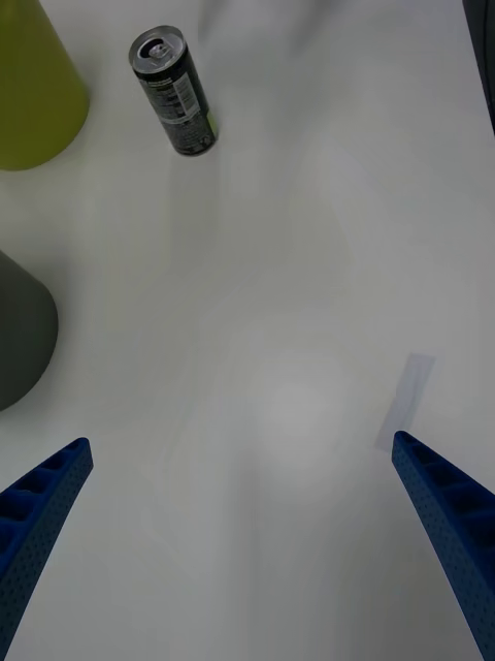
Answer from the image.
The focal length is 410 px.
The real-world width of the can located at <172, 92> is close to 5cm.
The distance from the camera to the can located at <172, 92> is 37cm.
